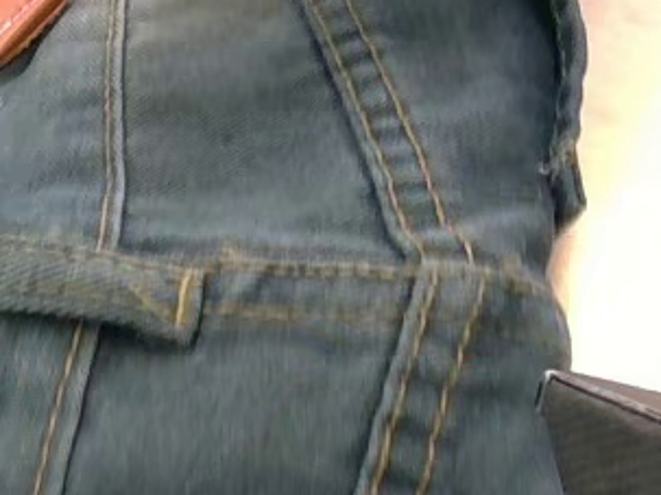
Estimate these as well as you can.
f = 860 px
pixel <389, 127> z-depth: 17.2 cm
nearer of pixel <323, 230> and pixel <306, 77>: pixel <323, 230>
nearer item, pixel <284, 5> vs pixel <112, 164>: pixel <112, 164>
